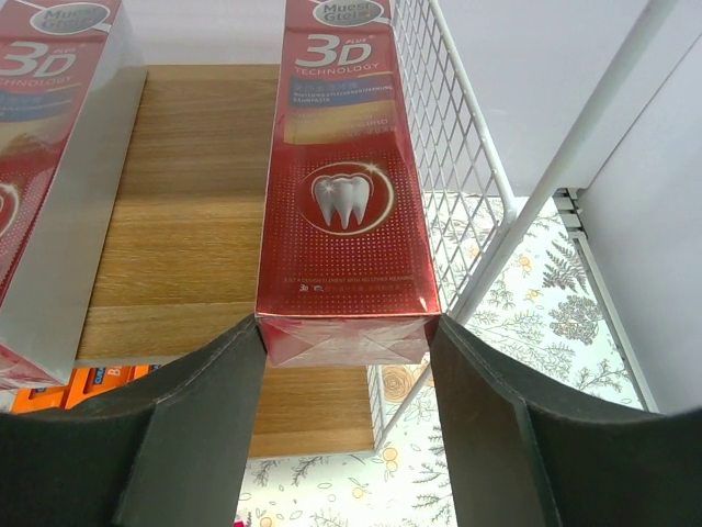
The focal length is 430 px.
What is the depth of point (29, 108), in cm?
17.4
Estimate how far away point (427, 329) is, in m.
0.14
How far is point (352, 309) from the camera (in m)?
0.13
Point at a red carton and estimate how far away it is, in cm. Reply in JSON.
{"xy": [347, 296], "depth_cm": 13.1}
